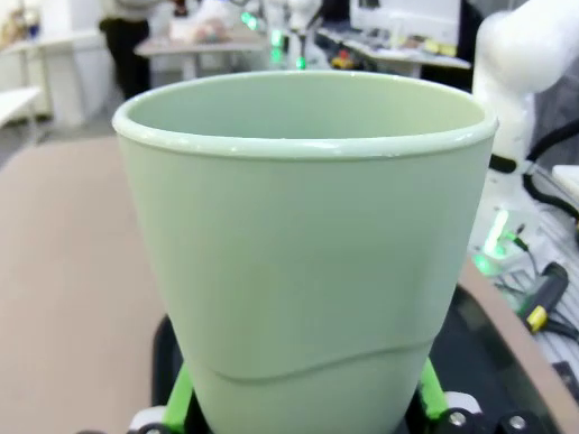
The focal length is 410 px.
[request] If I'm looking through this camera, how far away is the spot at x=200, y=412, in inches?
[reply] Approx. 4.7 inches.
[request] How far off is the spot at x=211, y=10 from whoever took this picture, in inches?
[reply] Approx. 66.7 inches.
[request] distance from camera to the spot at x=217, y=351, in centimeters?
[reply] Approx. 8.3 centimeters.
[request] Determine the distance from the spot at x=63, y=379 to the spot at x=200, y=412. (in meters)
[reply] Approx. 0.193 meters.
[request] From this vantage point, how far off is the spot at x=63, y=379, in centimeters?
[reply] Approx. 24.8 centimeters.
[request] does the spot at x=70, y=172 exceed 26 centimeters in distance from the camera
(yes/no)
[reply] Yes.
